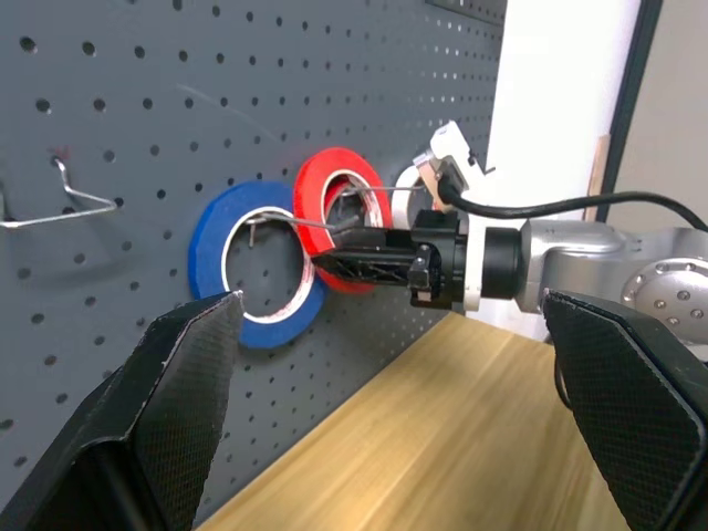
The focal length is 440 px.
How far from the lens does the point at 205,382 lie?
0.08m

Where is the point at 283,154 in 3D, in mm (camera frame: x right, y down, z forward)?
(-51, -82, 320)

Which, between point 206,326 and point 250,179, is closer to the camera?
point 206,326

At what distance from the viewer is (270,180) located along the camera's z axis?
0.981 ft

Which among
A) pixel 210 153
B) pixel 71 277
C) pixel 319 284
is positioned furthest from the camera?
pixel 319 284

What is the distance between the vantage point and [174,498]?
67 millimetres

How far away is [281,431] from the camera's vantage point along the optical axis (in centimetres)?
39.6

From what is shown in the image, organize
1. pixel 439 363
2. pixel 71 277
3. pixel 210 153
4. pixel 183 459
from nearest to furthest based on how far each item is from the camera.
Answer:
1. pixel 183 459
2. pixel 71 277
3. pixel 210 153
4. pixel 439 363

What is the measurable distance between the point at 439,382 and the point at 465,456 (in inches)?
3.98

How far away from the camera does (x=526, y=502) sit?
1.171 ft

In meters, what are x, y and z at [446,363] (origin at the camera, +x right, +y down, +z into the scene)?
(0.111, 0.116, 0.520)

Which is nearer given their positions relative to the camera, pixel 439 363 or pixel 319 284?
pixel 319 284

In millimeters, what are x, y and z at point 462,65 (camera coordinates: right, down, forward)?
(126, -230, 496)

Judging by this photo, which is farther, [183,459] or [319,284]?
[319,284]

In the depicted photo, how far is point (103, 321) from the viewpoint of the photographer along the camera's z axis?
0.800 feet

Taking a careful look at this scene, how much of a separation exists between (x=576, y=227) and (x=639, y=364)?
228mm

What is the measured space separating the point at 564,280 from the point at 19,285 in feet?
0.96

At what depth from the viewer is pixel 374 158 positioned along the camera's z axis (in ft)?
1.34

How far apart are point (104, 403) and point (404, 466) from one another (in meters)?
0.37

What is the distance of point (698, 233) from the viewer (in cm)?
23.5

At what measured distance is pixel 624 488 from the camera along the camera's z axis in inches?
2.86

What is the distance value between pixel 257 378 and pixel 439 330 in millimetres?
297
